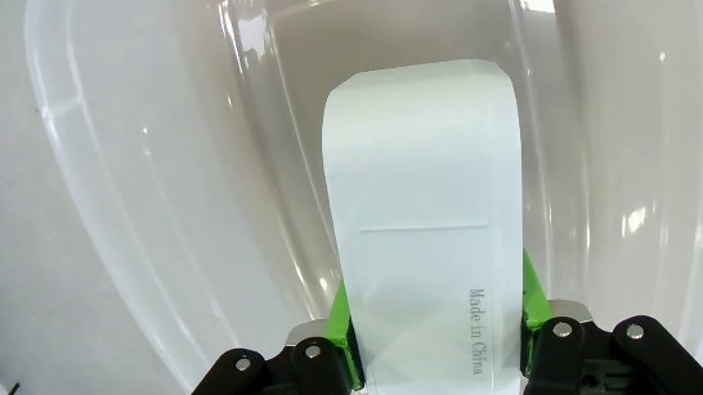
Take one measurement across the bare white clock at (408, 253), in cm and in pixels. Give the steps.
True size: about 4.6 cm
Endpoints: (339, 259), (521, 244)
Size in the image = sqrt((521 - 339)^2 + (259 - 244)^2) = 183 px
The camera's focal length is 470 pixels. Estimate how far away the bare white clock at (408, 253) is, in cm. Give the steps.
Depth = focal length * true size / size in the image = 470 * 4.6 / 183 = 11.8 cm
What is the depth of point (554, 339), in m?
0.10
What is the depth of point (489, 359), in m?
0.12
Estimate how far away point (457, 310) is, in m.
0.12
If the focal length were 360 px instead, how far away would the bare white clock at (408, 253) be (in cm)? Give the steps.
Depth = focal length * true size / size in the image = 360 * 4.6 / 183 = 9.0 cm
